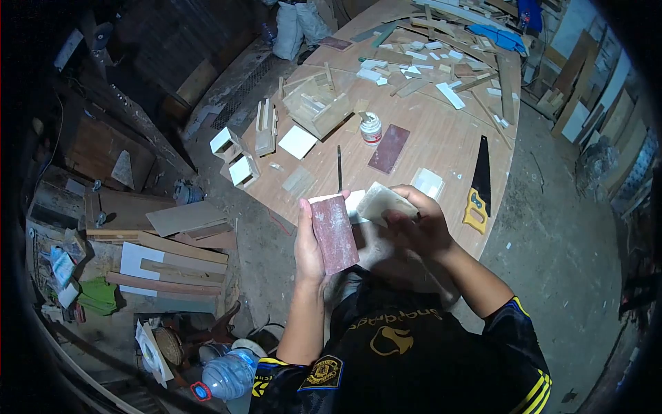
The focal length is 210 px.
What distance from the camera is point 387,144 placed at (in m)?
0.779

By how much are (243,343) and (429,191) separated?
1.293 m

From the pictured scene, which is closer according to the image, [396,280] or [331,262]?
[331,262]

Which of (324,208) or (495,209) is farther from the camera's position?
(495,209)

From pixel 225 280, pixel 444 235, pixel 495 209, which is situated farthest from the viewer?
pixel 225 280

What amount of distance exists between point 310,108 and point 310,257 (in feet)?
2.513

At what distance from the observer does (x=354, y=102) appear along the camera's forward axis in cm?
88.8

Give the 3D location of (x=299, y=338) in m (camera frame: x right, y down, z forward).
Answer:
(-0.074, 0.211, 0.311)

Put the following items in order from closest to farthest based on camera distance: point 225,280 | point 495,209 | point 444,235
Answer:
1. point 444,235
2. point 495,209
3. point 225,280

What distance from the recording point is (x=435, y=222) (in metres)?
0.266

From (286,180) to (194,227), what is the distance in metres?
1.212

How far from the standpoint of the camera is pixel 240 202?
1.794m

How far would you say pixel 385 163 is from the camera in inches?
30.46

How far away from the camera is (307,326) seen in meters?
0.308

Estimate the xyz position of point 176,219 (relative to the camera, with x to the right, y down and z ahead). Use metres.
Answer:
(-1.439, 0.043, 1.427)

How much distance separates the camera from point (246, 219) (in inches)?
67.98

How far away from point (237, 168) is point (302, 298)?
758 mm

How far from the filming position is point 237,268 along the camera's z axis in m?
1.650

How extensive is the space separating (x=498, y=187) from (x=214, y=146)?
1.218m

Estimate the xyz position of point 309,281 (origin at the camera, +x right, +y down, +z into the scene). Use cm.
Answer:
(-4.7, 9.5, 28.8)

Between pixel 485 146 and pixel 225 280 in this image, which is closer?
pixel 485 146

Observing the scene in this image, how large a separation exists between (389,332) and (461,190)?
61.0 cm

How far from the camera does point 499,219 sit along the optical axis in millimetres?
1325
